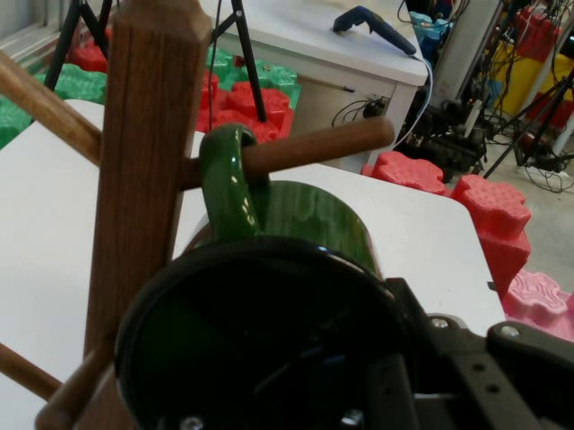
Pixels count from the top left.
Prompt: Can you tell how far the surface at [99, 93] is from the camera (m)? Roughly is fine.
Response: about 0.97 meters

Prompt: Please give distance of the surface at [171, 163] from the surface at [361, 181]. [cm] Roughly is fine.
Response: about 65 centimeters

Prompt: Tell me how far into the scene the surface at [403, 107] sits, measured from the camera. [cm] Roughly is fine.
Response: about 132 centimeters

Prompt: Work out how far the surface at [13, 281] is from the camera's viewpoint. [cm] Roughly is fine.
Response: about 48 centimeters

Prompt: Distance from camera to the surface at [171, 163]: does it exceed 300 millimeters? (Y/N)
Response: N

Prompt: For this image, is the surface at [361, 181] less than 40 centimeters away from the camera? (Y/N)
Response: N

